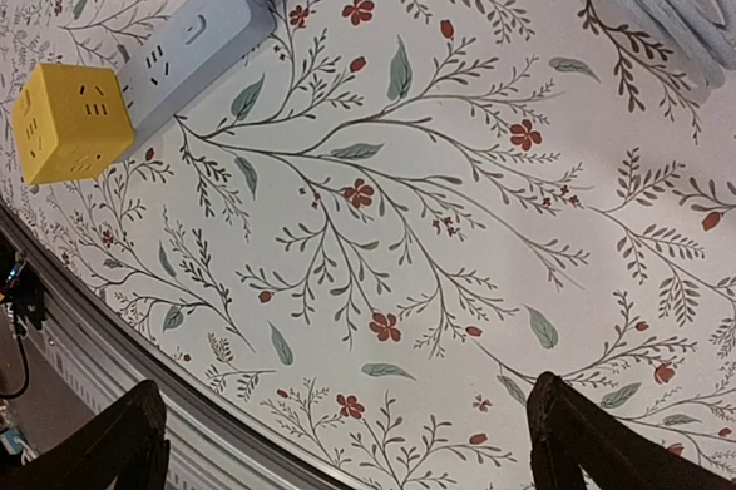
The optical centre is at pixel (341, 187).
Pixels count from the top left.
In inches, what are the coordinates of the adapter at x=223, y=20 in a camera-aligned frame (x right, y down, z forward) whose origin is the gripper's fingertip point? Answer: [-2.6, -5.6, 4.7]
